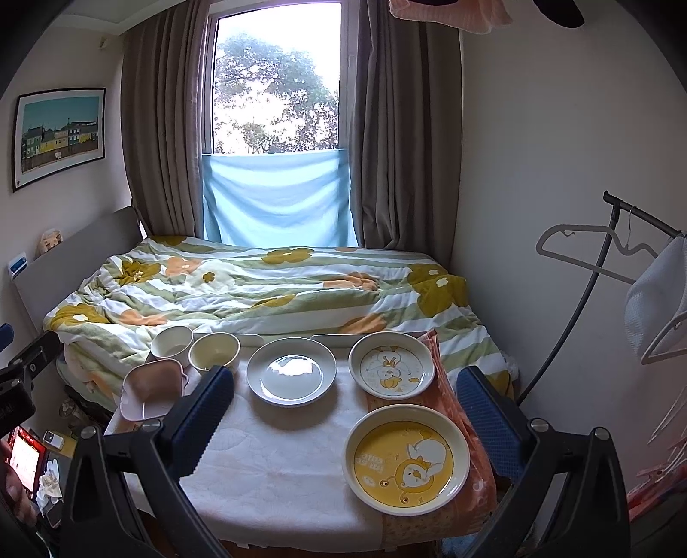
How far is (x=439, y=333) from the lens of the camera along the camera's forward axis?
0.85 m

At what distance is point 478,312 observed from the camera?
1.14 meters

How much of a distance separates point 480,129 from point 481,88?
0.753 ft

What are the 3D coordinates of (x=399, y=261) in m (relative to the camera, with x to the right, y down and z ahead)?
(0.284, -0.162, 1.325)

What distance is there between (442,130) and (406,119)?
203 millimetres

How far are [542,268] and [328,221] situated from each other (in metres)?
1.27

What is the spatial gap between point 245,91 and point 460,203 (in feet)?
4.91

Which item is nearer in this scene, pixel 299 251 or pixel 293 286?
pixel 293 286

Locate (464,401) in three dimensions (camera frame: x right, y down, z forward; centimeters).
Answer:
(5.4, 4.9, 10.2)

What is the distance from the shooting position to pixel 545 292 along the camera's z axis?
0.68m

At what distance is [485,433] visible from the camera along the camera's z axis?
0.08m

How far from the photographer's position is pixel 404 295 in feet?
3.26

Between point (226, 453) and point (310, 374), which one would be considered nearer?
point (226, 453)

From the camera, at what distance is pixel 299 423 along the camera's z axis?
0.40 metres

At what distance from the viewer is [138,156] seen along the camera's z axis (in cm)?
111.5

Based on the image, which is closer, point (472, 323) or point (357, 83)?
point (472, 323)

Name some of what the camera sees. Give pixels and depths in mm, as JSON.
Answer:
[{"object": "cloth-covered table", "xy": [279, 472], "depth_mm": 319}]

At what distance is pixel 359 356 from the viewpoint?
20.77 inches
